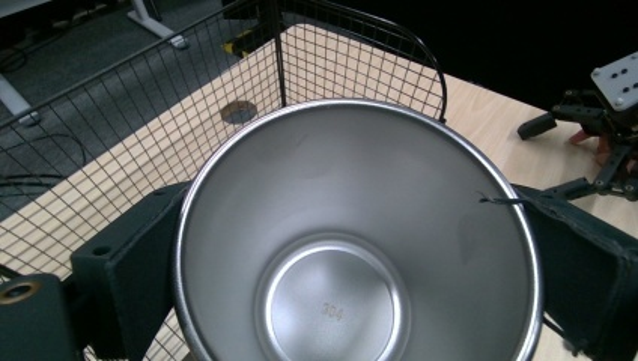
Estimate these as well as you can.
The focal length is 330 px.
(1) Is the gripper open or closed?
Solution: The gripper is open wide, with one dark finger on each side of the metal container.
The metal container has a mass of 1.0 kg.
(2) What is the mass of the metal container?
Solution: The mass of the metal container is 1.0 kg.
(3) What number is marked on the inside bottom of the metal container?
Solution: The number 304 is marked on the inside bottom of the metal container.
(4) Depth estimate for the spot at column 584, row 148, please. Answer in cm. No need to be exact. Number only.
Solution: 42
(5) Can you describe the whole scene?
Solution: A shiny, round metal container fills the middle of the view, seen from above. Behind it are a black wire mesh frame and a light wooden table, with part of another robotic device at the right. A dark floor can be seen at the upper left.
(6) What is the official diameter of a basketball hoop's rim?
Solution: A basketball hoop's rim is officially 18 inches across, or about 46 centimetres.
